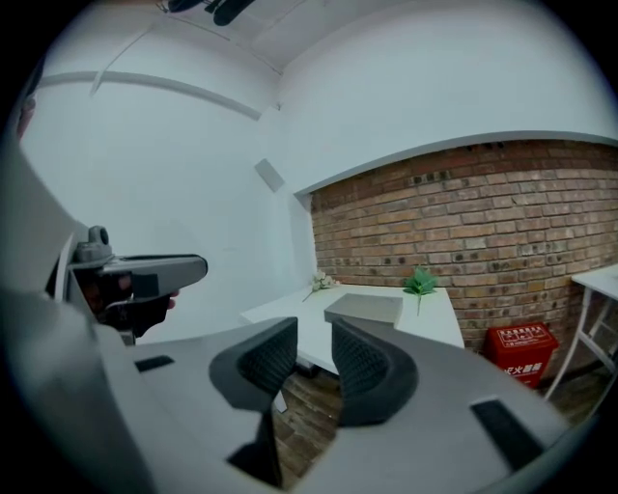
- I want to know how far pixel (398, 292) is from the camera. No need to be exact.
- 65 cm
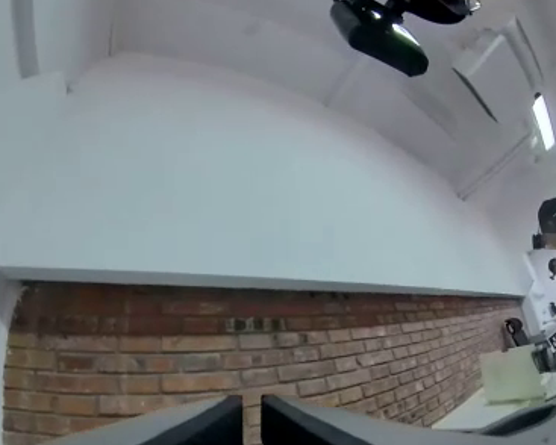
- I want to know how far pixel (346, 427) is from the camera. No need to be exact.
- 5 cm
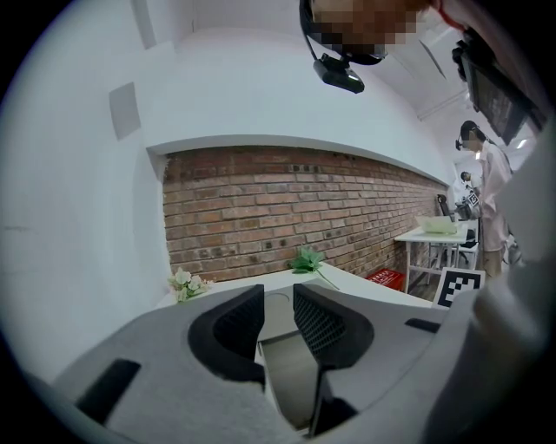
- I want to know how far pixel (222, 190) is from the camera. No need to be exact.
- 62 cm
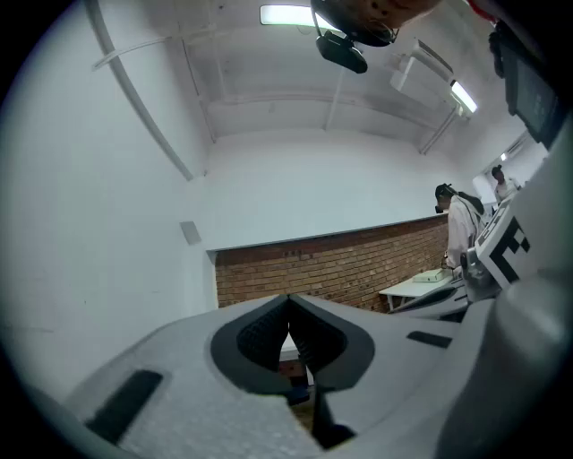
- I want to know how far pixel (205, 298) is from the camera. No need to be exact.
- 98 cm
